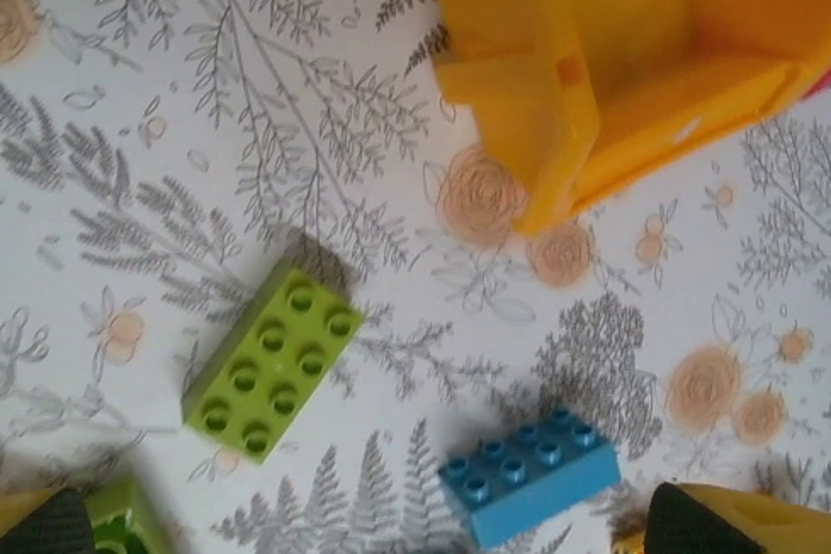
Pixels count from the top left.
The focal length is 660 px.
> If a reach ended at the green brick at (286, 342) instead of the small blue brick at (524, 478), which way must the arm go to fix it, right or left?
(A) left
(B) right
B
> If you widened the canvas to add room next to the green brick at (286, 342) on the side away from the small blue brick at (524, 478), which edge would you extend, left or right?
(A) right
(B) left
B
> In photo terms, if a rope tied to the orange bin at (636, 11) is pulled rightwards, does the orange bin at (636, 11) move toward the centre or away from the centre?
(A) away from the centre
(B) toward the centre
A
